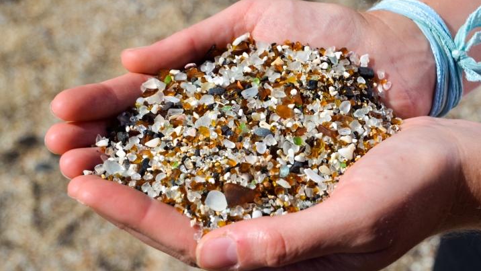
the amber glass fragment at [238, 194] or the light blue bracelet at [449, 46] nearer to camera the amber glass fragment
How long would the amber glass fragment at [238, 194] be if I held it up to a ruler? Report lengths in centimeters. 1.5 cm
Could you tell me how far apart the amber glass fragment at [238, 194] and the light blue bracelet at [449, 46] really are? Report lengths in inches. 5.5 in
